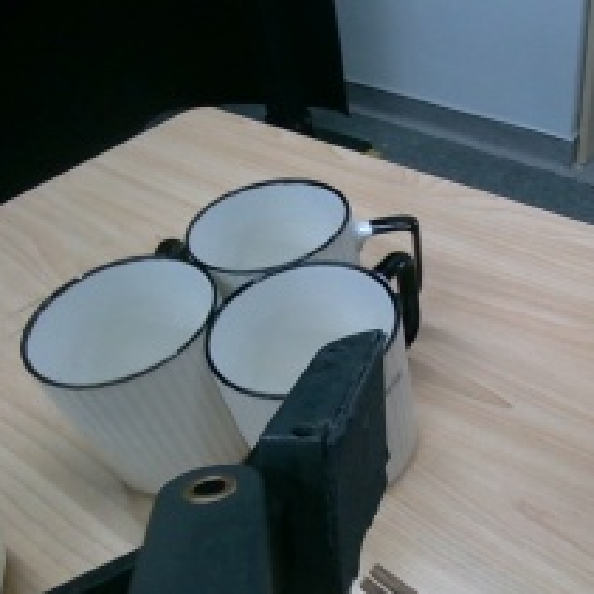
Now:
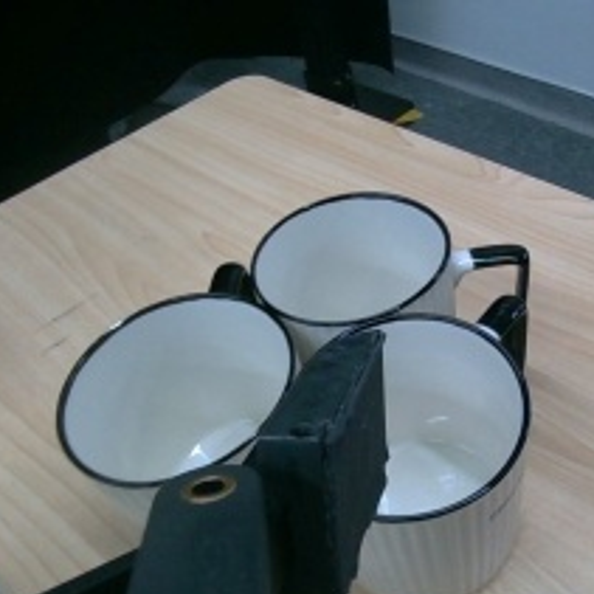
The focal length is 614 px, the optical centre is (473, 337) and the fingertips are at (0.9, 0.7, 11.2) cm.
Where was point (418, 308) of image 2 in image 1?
[320, 258]
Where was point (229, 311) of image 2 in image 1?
[164, 268]
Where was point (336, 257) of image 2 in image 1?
[259, 229]
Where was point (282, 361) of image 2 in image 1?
[206, 300]
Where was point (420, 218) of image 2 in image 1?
[328, 196]
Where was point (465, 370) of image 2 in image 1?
[359, 304]
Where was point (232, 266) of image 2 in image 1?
[171, 241]
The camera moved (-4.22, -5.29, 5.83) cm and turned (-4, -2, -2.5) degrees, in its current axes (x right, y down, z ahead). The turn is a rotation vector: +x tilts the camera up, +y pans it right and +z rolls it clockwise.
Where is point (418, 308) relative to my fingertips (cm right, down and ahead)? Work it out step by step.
Match in image 1: (320, 258)
Lens distortion: small
Corrected for the turn = (320, 258) rotated by (4, 2, 2.5) degrees = (345, 209)
Disparity in y = 209 - 308 = -99 px
Pixels from centre = 209 - 337 = -128 px
Depth = (focal length · move down - pixels from centre · move ahead) / disparity = (614 · (-5.29) - (-128) · 5.83) / (-99) = (-3248.06 - (-746.24)) / (-99) = -2501.82 / (-99) = 25.3 cm
Right of the camera = (x - centre x) · depth / focal length = (418 - 473) · 25.3 / 614 = -2.3 cm
Down from the camera = (y - centre y) · depth / focal length = (308 - 337) · 25.3 / 614 = -1.2 cm
Offset = (right, down, depth) - fingertips = (-2.3, -1.2, 25.3) - (0.9, 0.7, 11.2) = (-3.2, -1.9, 14.1) cm
If I closed now, would that point be between the fingertips? no
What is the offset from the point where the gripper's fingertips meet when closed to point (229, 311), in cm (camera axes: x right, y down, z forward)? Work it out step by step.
Match in image 1: (164, 268)
Lens distortion: small
Corrected for the turn = (164, 268) rotated by (4, 2, 2.5) degrees = (191, 213)
Disparity in y = 213 - 311 = -98 px
Pixels from centre = 213 - 337 = -124 px
Depth = (focal length · move down - pixels from centre · move ahead) / disparity = (614 · (-5.29) - (-124) · 5.83) / (-98) = (-3248.06 - (-722.92)) / (-98) = -2525.14 / (-98) = 25.8 cm
Right of the camera = (x - centre x) · depth / focal length = (229 - 473) · 25.8 / 614 = -10.3 cm
Down from the camera = (y - centre y) · depth / focal length = (311 - 337) · 25.8 / 614 = -1.1 cm
Offset = (right, down, depth) - fingertips = (-10.3, -1.1, 25.8) - (0.9, 0.7, 11.2) = (-11.2, -1.8, 14.6) cm
If I closed now, would that point be between the fingertips? no
